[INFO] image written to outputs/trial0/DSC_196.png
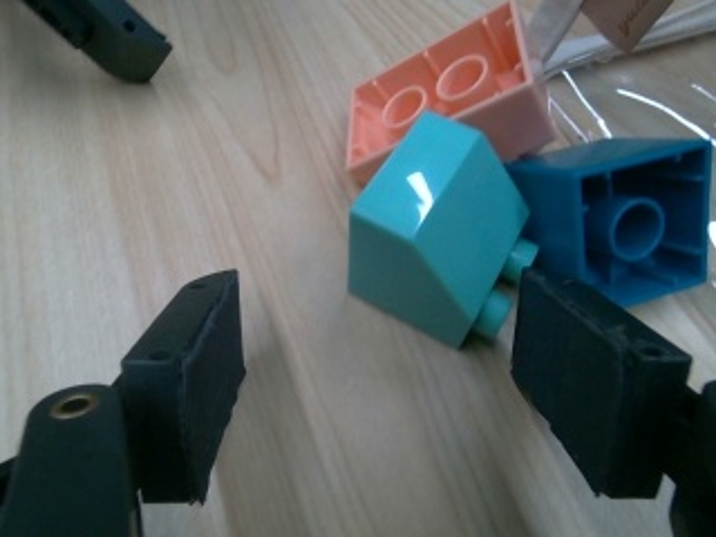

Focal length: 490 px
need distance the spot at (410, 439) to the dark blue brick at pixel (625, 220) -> 2.6 in
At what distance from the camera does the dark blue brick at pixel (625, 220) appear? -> 4.3 in
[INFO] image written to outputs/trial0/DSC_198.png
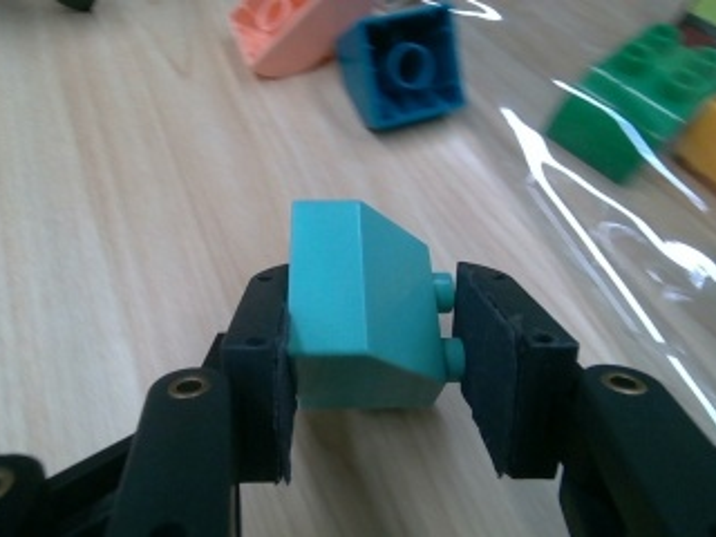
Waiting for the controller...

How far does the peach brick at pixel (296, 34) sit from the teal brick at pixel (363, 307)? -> 4.9 in
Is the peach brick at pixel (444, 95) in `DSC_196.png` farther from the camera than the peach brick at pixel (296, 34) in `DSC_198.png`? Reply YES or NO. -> NO
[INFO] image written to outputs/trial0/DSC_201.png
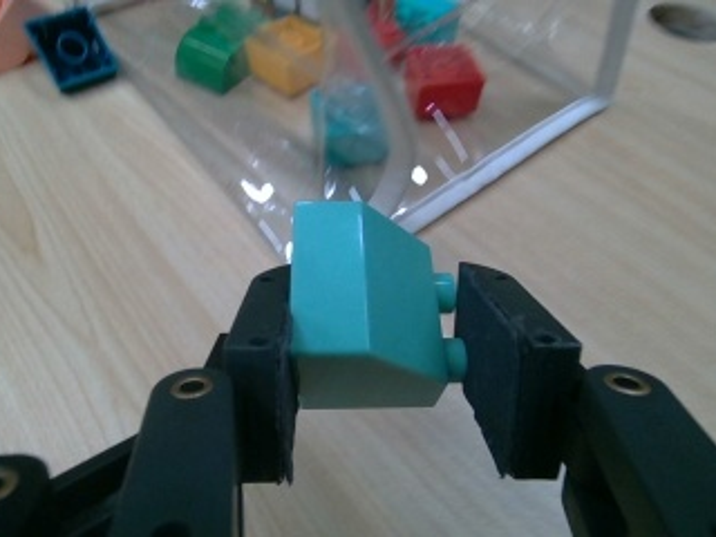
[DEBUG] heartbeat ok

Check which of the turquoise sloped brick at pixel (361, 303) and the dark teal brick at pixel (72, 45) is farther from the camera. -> the dark teal brick
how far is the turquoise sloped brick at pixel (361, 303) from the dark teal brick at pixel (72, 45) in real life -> 9.5 in
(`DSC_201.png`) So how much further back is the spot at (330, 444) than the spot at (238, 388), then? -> 3.3 in
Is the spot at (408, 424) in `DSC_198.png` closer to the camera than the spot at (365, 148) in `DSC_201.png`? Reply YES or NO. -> YES
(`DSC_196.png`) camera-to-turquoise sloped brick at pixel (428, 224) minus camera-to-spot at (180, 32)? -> -3.1 in
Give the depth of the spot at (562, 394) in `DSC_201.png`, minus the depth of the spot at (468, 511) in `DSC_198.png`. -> -1.3 in
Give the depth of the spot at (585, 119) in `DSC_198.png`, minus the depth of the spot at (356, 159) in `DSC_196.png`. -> 1.1 in
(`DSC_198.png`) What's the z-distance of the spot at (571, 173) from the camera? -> 6.1 in
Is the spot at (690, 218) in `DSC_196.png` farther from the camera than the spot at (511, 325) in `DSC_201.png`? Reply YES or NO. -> YES
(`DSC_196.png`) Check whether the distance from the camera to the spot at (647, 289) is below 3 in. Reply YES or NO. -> NO
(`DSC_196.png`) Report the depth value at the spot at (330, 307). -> 4.4 in
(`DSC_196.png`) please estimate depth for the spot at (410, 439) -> 3.9 in
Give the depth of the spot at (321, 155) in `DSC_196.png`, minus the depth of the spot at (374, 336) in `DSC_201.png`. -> 2.2 in
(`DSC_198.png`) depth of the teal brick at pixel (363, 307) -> 3.0 in
